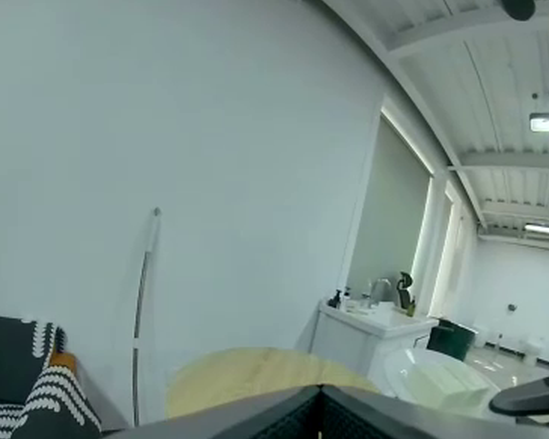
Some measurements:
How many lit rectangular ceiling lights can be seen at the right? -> Two
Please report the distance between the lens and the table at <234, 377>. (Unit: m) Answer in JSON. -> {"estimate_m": 0.52}
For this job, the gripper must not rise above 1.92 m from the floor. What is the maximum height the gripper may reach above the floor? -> 1.92 m
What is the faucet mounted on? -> The white sink cabinet
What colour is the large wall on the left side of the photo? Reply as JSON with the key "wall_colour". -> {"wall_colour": "white"}
